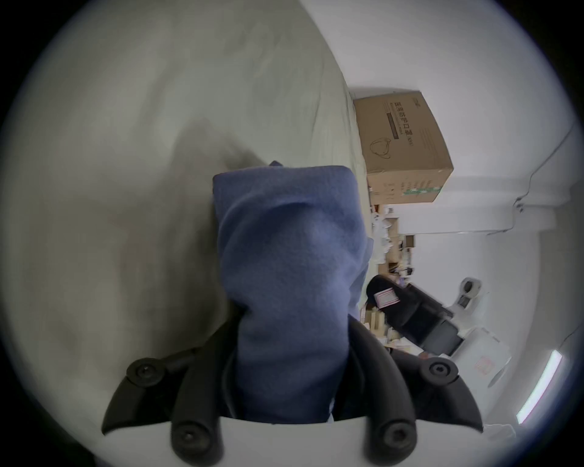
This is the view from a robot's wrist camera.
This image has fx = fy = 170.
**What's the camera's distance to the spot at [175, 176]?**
2.4 inches.

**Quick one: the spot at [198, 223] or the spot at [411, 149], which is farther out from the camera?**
The spot at [411, 149].

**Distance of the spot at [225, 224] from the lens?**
2.7 inches.

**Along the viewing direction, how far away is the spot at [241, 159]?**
3.7 inches.

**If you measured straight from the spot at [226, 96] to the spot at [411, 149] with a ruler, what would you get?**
38.4 inches.

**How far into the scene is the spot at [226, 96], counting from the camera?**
3.1 inches.

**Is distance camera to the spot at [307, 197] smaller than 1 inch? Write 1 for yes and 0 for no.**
0

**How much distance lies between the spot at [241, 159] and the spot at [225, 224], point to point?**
1.9 inches.

